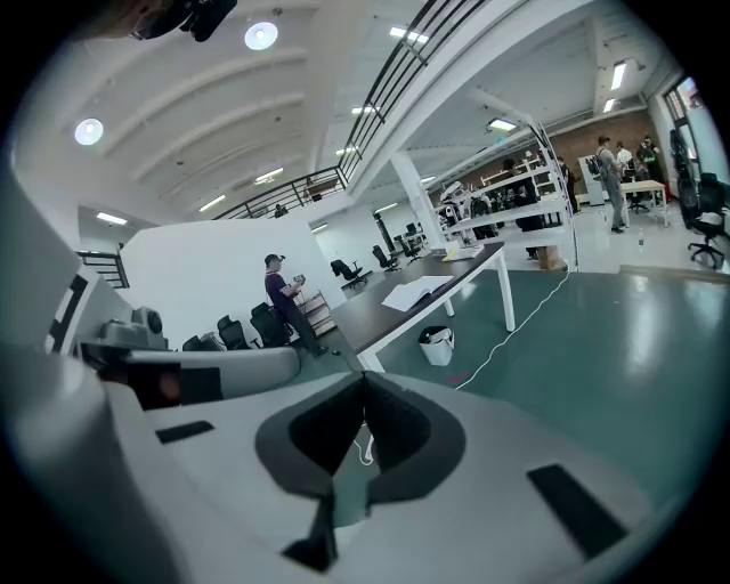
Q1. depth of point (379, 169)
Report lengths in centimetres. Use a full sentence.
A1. Point (379, 169) has a depth from the camera of 325.3 cm.

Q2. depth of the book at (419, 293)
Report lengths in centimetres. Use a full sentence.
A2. The book at (419, 293) has a depth from the camera of 86.5 cm.

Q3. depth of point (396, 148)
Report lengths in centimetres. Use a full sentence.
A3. Point (396, 148) has a depth from the camera of 254.1 cm.

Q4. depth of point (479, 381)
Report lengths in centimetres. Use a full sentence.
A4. Point (479, 381) has a depth from the camera of 100.7 cm.

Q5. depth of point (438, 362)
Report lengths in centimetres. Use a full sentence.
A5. Point (438, 362) has a depth from the camera of 130.2 cm.

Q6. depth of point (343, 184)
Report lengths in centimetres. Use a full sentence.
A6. Point (343, 184) has a depth from the camera of 484.9 cm.

